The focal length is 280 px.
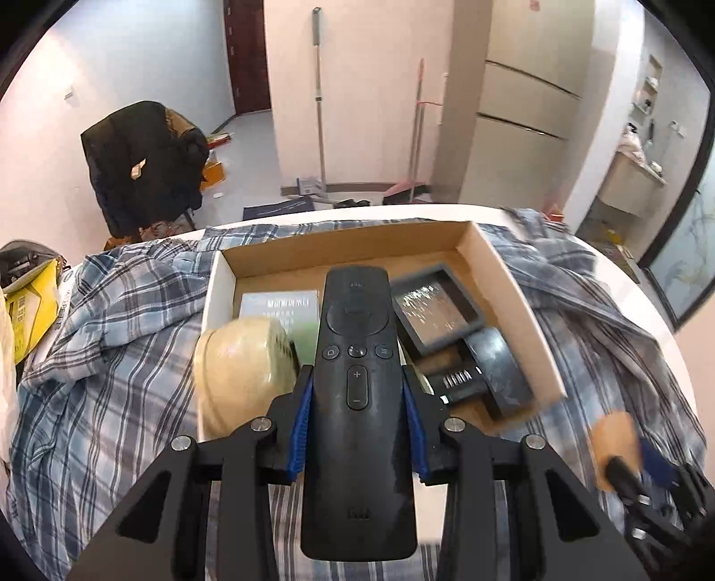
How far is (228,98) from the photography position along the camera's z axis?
9.153ft

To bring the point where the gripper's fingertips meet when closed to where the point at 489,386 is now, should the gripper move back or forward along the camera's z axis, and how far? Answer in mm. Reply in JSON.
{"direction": "forward", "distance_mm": 44}

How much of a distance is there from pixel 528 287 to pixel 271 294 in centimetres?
23.8

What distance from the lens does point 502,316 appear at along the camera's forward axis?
0.22m

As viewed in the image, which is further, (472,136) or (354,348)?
(472,136)

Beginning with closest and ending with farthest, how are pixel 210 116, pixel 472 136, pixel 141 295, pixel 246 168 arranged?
pixel 141 295 → pixel 472 136 → pixel 246 168 → pixel 210 116

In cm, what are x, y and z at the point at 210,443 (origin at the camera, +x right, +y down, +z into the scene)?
(-4.6, 4.5, 6.9)

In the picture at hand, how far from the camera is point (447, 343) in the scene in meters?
0.20

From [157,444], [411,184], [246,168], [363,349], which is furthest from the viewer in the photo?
[246,168]

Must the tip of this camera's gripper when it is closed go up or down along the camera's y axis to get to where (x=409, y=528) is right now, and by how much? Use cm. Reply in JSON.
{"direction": "down", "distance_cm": 3.6}

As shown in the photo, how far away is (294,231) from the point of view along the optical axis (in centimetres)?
29.3

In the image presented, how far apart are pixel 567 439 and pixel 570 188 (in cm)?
165.5

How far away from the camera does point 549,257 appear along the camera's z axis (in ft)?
0.86

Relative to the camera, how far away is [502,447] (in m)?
0.07

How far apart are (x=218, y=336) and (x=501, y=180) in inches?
53.47

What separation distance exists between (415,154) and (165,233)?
60.81 inches

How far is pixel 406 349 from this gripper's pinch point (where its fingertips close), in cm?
8.0

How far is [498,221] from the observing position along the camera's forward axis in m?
0.33

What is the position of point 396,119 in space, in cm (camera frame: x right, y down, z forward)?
(21.5, -99.6, 125.8)

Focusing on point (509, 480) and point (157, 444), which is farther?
point (157, 444)

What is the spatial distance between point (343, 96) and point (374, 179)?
0.56m

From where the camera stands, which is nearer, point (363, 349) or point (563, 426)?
point (363, 349)

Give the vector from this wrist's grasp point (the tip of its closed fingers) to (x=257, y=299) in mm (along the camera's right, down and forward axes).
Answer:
(-80, -37, 80)

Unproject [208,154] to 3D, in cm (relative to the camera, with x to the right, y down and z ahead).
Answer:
(-71.5, -70.7, 103.9)

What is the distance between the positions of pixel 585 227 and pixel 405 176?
159.7cm

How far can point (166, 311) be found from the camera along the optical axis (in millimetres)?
222

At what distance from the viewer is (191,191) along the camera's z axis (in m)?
1.14
